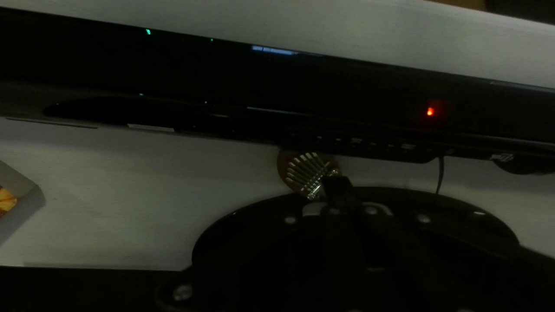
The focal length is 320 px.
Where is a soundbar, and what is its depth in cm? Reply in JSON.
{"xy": [95, 74], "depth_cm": 20.1}
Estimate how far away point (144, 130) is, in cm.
22.2
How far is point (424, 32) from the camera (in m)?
0.274
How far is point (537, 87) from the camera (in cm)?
27.0
